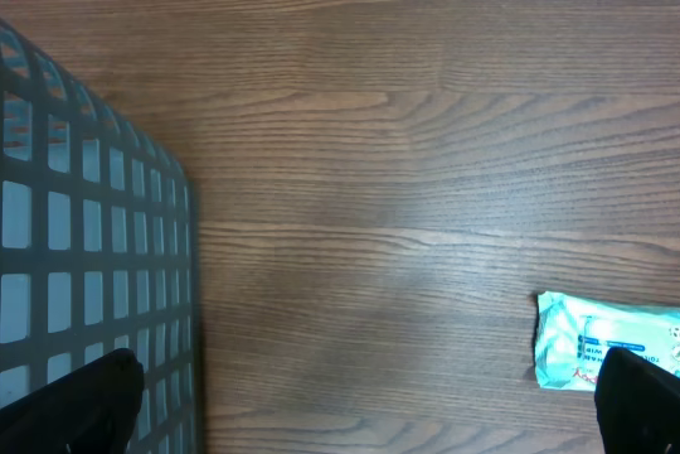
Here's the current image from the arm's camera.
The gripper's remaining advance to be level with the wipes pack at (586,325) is 0.179 m.
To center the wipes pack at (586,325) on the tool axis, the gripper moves 0.177 m to the right and 0.134 m down.
